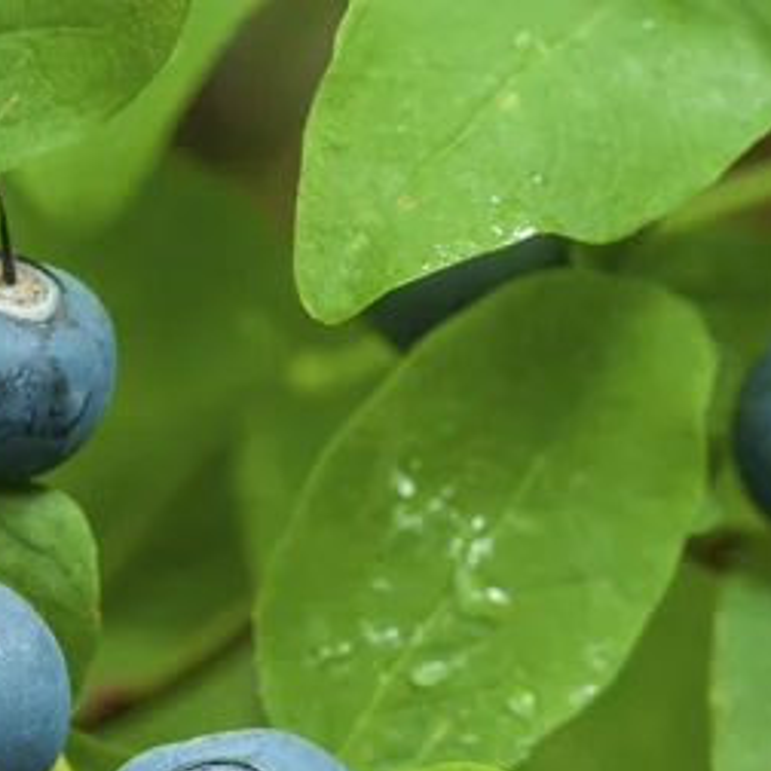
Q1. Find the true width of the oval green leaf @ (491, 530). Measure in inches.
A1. Approximately 0.5 in

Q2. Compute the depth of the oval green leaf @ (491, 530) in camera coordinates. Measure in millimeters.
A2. Approximately 111 mm

